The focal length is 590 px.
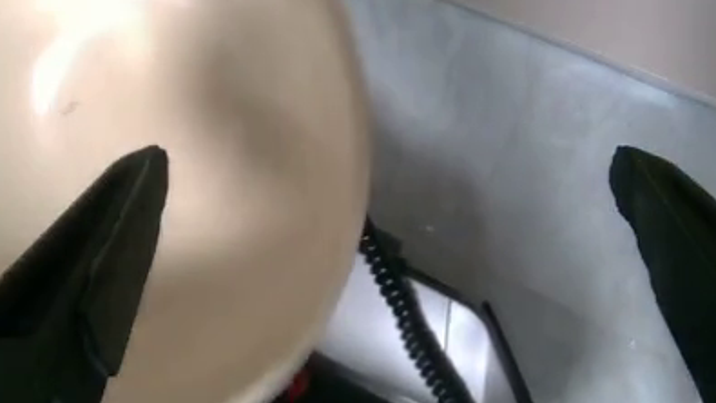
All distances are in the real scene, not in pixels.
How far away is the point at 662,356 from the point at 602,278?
0.348ft

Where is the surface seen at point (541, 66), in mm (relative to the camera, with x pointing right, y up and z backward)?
(212, 157, -681)

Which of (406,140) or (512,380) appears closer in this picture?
(512,380)

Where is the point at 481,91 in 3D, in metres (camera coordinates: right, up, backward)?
(0.145, 0.130, -0.694)

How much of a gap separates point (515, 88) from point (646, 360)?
1.116 feet

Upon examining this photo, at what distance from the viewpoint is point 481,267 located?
0.700m

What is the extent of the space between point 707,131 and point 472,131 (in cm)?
25.5

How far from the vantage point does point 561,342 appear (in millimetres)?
688

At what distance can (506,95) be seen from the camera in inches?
27.12

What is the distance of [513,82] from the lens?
68.7 cm

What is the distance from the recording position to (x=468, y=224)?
0.701 m

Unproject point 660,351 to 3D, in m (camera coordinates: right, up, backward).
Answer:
(0.337, -0.166, -0.668)

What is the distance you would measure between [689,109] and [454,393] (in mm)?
429

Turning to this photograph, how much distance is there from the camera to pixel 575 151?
2.222ft

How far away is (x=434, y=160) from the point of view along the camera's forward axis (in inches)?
27.80

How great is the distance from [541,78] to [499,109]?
0.058 meters

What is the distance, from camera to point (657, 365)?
2.198 feet

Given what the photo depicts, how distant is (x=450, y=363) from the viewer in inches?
18.39

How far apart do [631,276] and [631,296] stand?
0.023 m
